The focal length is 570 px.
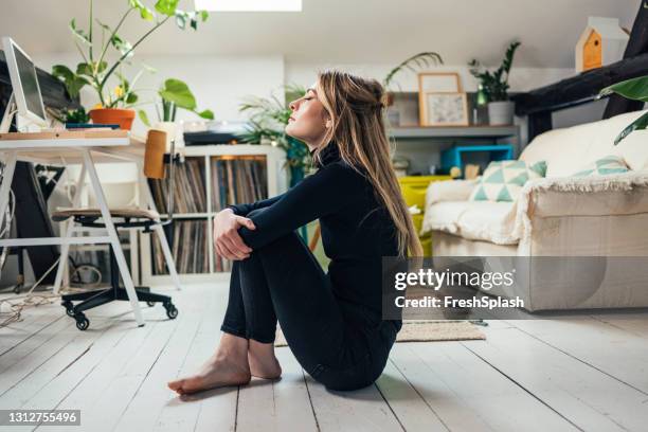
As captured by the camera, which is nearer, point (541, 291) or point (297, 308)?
point (297, 308)

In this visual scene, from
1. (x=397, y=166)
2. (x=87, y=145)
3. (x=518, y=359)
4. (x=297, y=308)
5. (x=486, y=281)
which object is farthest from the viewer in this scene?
(x=397, y=166)

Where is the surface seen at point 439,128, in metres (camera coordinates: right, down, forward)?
(0.84, -0.64, 4.17)

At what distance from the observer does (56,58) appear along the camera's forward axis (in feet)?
12.6

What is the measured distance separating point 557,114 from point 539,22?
0.80 meters

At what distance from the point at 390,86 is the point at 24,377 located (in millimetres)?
3302

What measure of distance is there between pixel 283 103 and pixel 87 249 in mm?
1632

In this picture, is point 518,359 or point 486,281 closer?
point 518,359

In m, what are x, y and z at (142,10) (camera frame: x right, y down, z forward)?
(-0.93, -1.06, 2.94)

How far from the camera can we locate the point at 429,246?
3.63 meters

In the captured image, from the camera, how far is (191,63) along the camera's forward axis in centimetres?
400

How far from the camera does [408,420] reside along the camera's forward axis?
48.4 inches

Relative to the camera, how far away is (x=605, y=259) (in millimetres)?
2287

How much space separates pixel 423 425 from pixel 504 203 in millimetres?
2011

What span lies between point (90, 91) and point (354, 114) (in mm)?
3054

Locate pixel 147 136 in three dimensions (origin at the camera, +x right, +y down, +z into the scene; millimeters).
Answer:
(-785, -356, 2549)

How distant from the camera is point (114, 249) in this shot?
2.30 metres

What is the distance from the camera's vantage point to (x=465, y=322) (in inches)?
86.8

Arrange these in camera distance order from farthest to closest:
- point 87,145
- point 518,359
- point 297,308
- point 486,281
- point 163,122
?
point 163,122 > point 486,281 > point 87,145 > point 518,359 > point 297,308

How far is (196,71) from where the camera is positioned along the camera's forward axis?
4.00 metres

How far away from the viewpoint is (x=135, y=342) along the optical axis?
2.04m

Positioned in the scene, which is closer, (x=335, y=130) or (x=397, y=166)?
(x=335, y=130)

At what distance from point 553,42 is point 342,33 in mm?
1579
